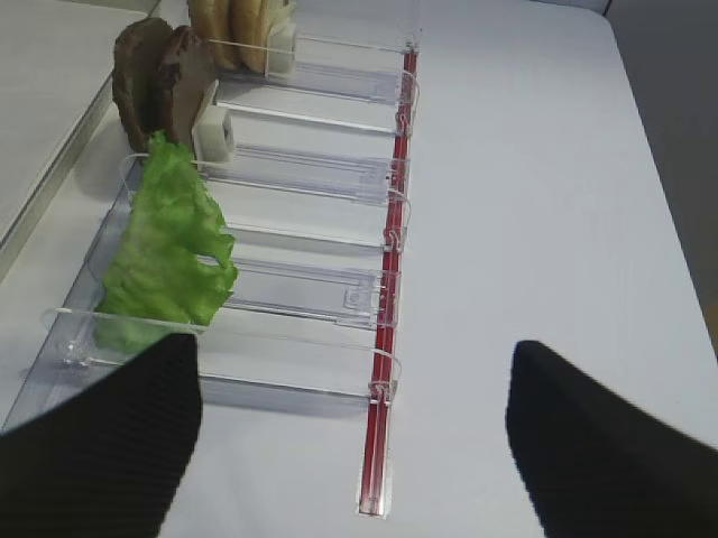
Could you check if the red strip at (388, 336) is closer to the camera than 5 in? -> nope
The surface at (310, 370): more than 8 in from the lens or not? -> yep
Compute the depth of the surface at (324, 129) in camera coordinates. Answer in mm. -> 429 mm.
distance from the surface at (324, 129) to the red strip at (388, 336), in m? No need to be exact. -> Close to 0.19 m.
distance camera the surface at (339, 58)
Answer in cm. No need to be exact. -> Close to 49 cm.
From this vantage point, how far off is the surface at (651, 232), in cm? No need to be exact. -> The depth is 39 cm.
